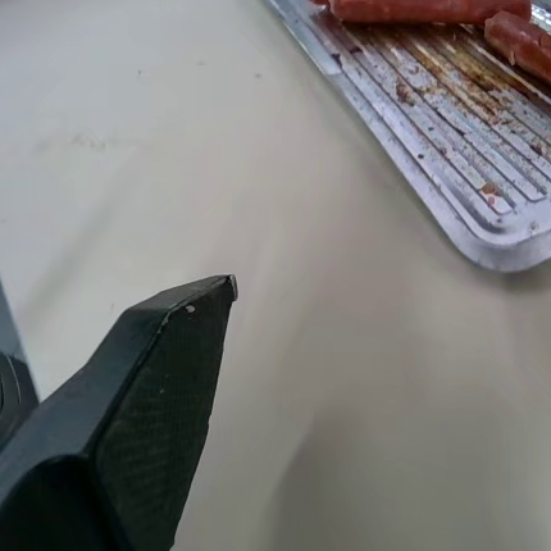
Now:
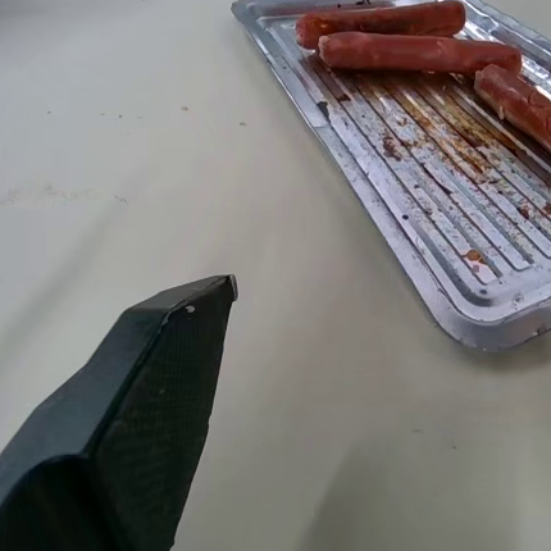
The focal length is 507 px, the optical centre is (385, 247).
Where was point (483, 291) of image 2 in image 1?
[499, 220]
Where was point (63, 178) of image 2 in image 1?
[89, 131]
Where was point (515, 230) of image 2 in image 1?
[529, 165]
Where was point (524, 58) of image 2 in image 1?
[534, 6]
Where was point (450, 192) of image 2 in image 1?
[464, 133]
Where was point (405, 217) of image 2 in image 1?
[421, 156]
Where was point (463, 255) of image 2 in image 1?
[478, 189]
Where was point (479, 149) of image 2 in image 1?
[491, 93]
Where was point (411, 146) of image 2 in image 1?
[424, 93]
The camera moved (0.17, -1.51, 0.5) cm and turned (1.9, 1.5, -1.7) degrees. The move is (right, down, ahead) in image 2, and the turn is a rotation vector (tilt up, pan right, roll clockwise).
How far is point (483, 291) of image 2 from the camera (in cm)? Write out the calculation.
Match in image 1: (499, 220)
Lens distortion: small
Without the rotation = (499, 220) rotated by (-1.9, -1.5, 1.7) degrees = (486, 240)
Disparity in y = 240 - 291 = -51 px
Pixels from centre = 240 - 247 = -7 px
Depth = (focal length · move down - pixels from centre · move ahead) / disparity = (507 · (-1.51) - (-7) · 0.5) / (-51) = (-765.57 - (-3.5)) / (-51) = -762.07 / (-51) = 14.9 cm
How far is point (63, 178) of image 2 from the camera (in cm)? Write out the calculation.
Match in image 1: (89, 131)
Lens distortion: small
Without the rotation = (89, 131) rotated by (-1.9, -1.5, 1.7) degrees = (77, 138)
Disparity in y = 138 - 178 = -40 px
Pixels from centre = 138 - 247 = -109 px
Depth = (focal length · move down - pixels from centre · move ahead) / disparity = (507 · (-1.51) - (-109) · 0.5) / (-40) = (-765.57 - (-54.5)) / (-40) = -711.07 / (-40) = 17.8 cm
